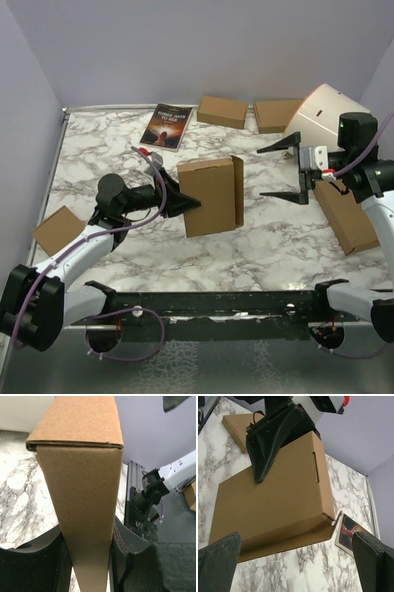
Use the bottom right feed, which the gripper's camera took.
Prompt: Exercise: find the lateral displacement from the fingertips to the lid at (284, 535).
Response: Left: 0.017 m

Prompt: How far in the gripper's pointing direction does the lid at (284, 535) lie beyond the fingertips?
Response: 0.050 m

